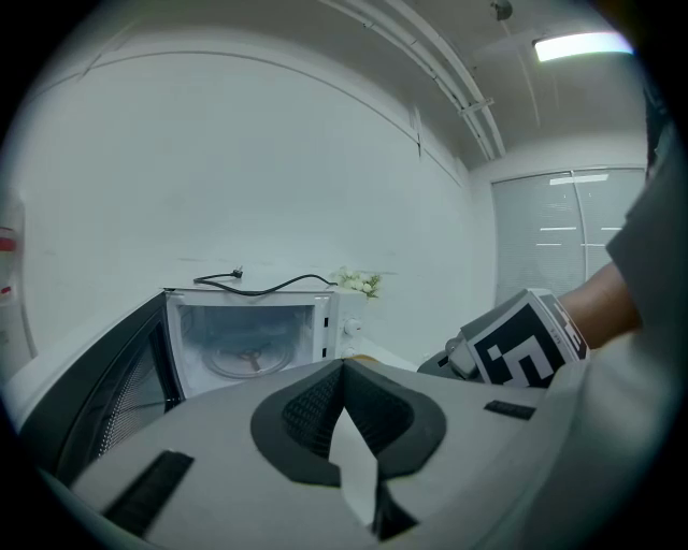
Which of the two, the spot at (x=471, y=298) or the spot at (x=262, y=314), is further from the camera?
The spot at (x=471, y=298).
distance from the spot at (x=262, y=314) to the spot at (x=269, y=147)? I need it in cm. A rough figure will do.
70cm.
What's the difference between how far the spot at (x=269, y=147) is and how far the spot at (x=245, y=290) is from the camera? I need it in cm. A rough figure will do.
28cm.
distance from camera to the spot at (x=406, y=146)? I need it in cm. A rough figure will do.
105cm.
